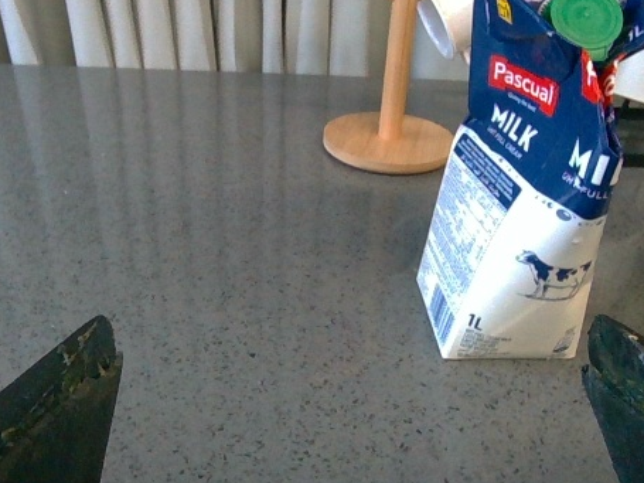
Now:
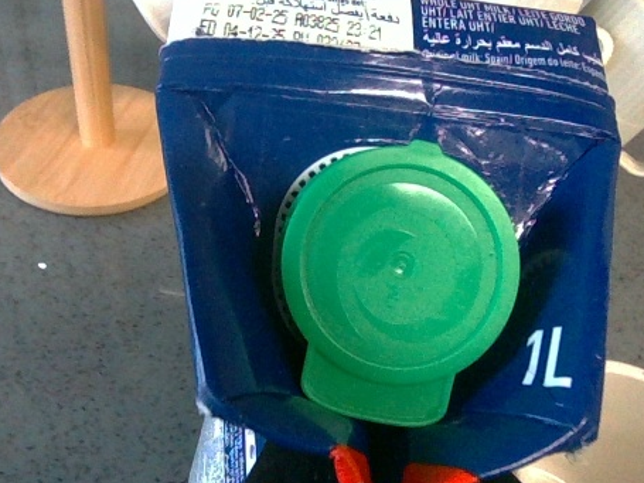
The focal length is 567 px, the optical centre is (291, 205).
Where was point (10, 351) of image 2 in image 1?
[390, 229]
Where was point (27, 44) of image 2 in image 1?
[308, 99]
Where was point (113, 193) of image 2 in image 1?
[416, 159]
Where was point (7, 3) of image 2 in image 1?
[282, 80]
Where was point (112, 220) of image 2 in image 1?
[416, 176]
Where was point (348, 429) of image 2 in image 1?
on the gripper
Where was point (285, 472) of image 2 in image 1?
on the gripper
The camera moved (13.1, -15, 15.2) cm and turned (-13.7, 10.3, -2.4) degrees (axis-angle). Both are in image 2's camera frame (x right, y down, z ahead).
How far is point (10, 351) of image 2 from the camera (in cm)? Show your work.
Same point in image 1: (390, 229)
Lens distortion: small
Without the rotation = (390, 229) rotated by (13.7, -10.3, 2.4) degrees = (289, 94)
Shift in x = 289 - 10 = 279 px
Pixels from centre = 289 - 291 = -2 px
Depth = (focal length * move right - pixels from centre * move ahead) / shift = (567 * 13.1 - (-2) * 15.2) / 279 = (7427.7 - (-30.4)) / 279 = 7458.1 / 279 = 26.7 cm
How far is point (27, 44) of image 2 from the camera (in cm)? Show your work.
Same point in image 1: (308, 99)
Lens distortion: small
Without the rotation = (308, 99) rotated by (13.7, -10.3, 2.4) degrees = (210, -55)
Shift in x = 210 - 27 = 183 px
Pixels from centre = 210 - 291 = -81 px
Depth = (focal length * move right - pixels from centre * move ahead) / shift = (567 * 13.1 - (-81) * 15.2) / 183 = (7427.7 - (-1231.2)) / 183 = 8658.9 / 183 = 47.3 cm
